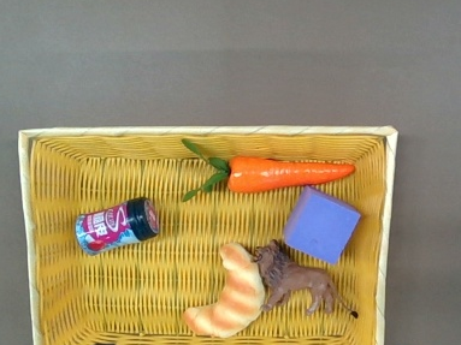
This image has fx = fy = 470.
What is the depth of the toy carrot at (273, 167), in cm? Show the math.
Physical size ≈ 15.5 cm
Edge pixels: (216, 169), (353, 166)
Size in the image = sqrt((353 - 216)^2 + (169 - 166)^2) = 137 px
Distance = focal length * physical size / size in the image = 470 * 15.5 / 137 = 53.2 cm
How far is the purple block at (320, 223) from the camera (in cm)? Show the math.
Physical size ≈ 6.5 cm
Edge pixels: (307, 252), (334, 197)
Size in the image = sqrt((334 - 307)^2 + (252 - 197)^2) = 61 px
Distance = focal length * physical size / size in the image = 470 * 6.5 / 61 = 50.1 cm
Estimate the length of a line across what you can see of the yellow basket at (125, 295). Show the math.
Physical size ≈ 38.3 cm
Edge pixels: (28, 259), (385, 259)
Size in the image = 385 - 28 = 357 px
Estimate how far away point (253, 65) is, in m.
0.532
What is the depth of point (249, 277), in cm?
52.9
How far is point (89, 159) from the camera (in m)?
0.536
